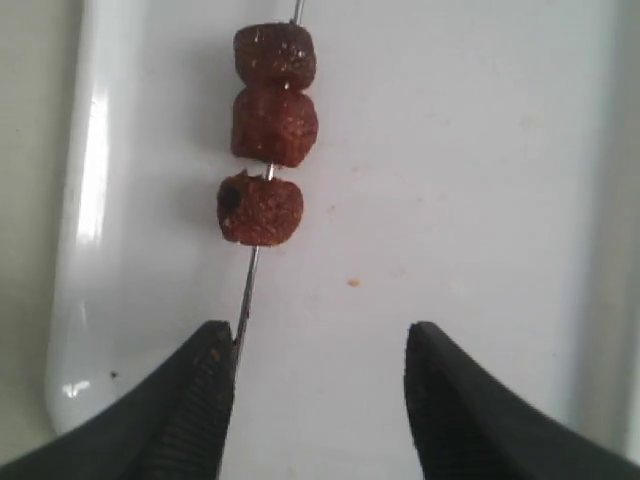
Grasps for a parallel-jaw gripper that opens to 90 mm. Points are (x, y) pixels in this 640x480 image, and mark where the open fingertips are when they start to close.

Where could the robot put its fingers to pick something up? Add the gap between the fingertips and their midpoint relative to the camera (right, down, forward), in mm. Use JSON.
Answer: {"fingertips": [[208, 131], [352, 153]], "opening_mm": 50, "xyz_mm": [-13, -26, 164]}

